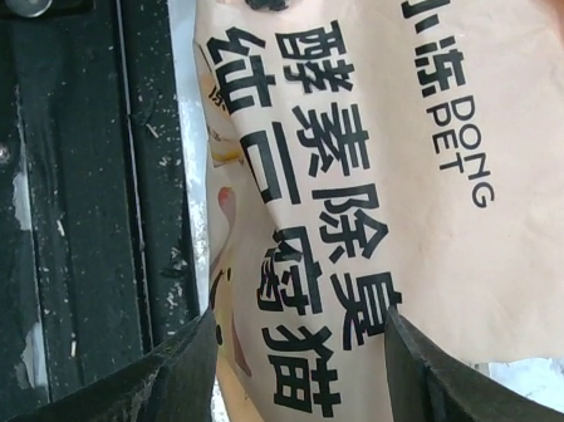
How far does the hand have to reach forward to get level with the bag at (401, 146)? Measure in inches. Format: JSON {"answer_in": 1.6}
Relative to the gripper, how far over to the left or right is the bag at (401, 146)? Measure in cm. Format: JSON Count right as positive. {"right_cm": 3.1}
